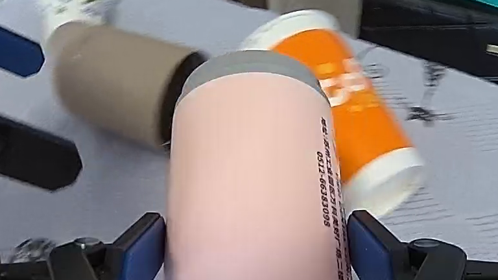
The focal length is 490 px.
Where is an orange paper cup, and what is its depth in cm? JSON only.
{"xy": [352, 109], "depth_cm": 29.1}
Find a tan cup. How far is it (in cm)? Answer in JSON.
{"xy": [118, 87], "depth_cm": 31.6}
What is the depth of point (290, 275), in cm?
11.9
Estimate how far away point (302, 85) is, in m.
0.155
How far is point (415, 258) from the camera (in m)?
0.096
